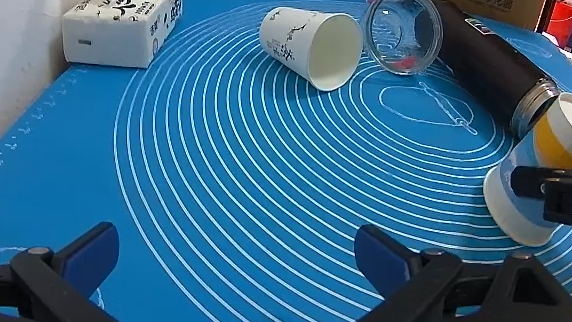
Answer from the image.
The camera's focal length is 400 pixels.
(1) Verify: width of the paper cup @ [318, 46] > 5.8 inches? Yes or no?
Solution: no
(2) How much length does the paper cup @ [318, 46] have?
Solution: 3.7 inches
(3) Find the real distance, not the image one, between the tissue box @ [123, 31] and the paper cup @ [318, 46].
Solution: 6.9 inches
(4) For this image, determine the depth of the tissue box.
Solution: 13.5 inches
